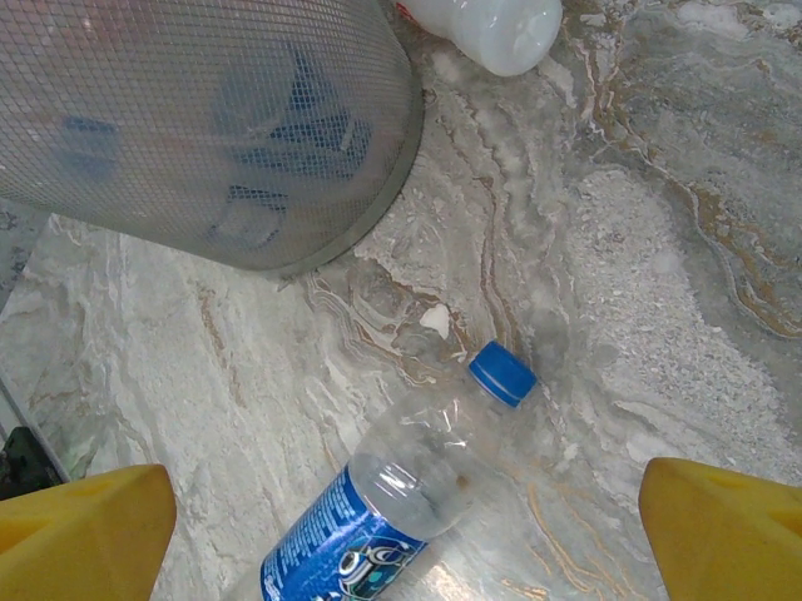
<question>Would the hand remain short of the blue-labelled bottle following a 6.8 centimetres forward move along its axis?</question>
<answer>Yep.</answer>
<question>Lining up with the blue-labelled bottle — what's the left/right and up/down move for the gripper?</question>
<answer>Right 0.5 centimetres / down 11.8 centimetres.</answer>
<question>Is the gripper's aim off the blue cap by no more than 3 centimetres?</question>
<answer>Nope.</answer>
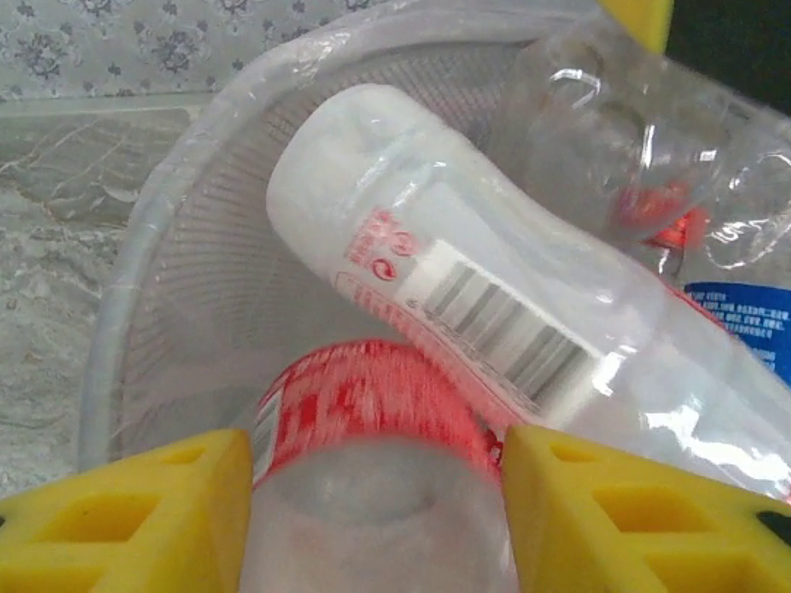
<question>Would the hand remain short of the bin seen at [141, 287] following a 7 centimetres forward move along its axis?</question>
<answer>Nope.</answer>
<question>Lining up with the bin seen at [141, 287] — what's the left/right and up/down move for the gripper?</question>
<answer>Left 5.5 centimetres / up 0.5 centimetres.</answer>
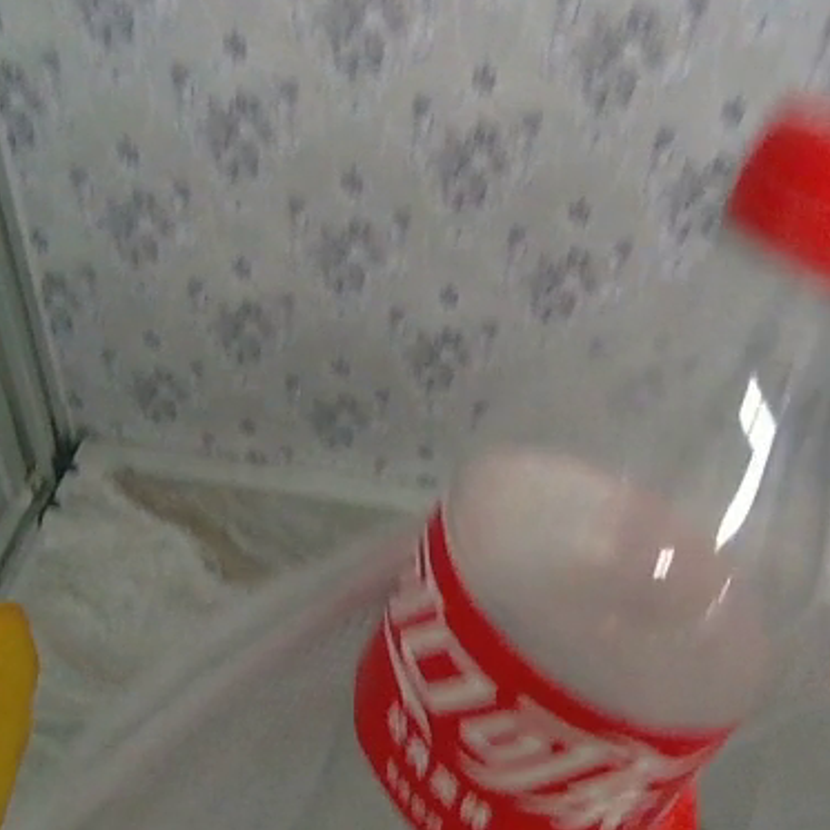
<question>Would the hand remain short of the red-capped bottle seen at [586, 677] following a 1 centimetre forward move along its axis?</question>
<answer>Yep.</answer>
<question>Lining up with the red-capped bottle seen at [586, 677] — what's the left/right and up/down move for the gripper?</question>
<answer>Right 2.4 centimetres / down 3.6 centimetres.</answer>
